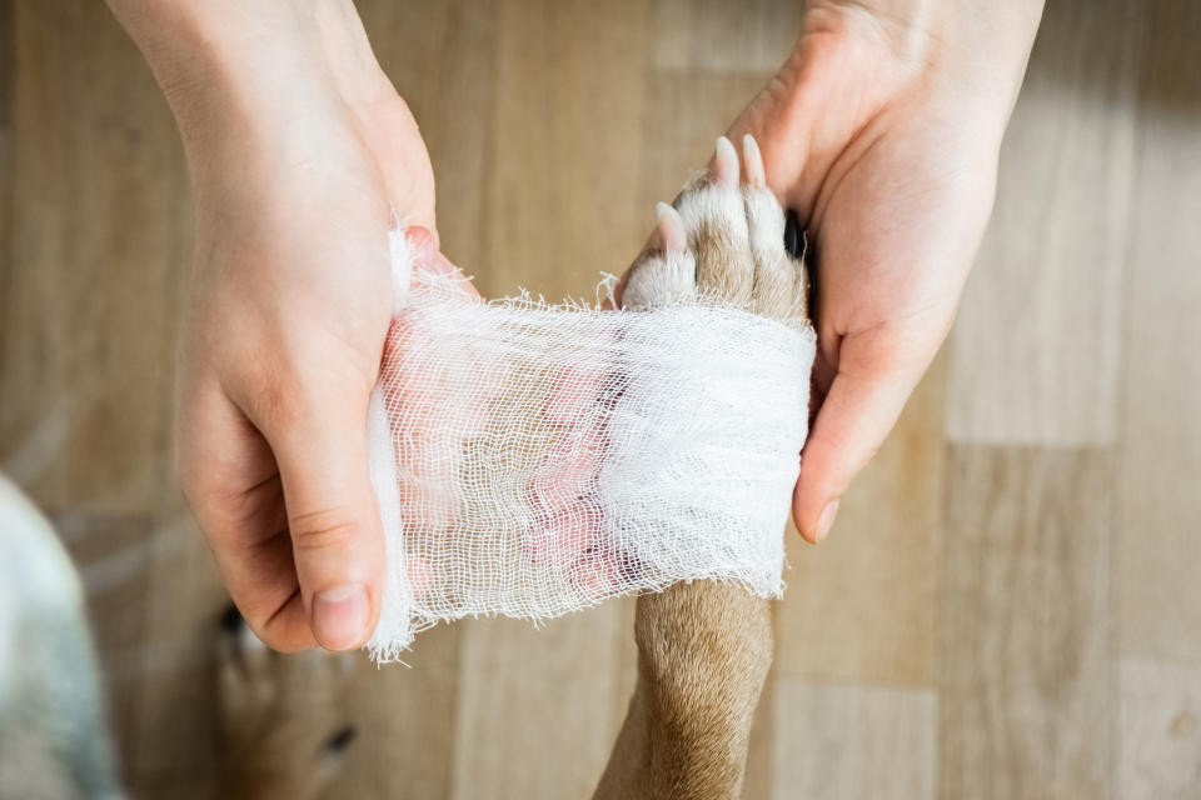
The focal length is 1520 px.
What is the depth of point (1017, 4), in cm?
39.6
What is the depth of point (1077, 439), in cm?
48.9
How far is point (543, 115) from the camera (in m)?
0.51
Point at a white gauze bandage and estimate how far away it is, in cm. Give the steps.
Pixel: (574, 450)
Edge pixels: (372, 476), (803, 424)
Apparent size = sqrt((803 - 372)^2 + (476 - 424)^2) = 434 px
Physical size: about 10.0 cm
Distance = focal length * physical size / apparent size = 1520 * 10.0 / 434 = 35.0 cm
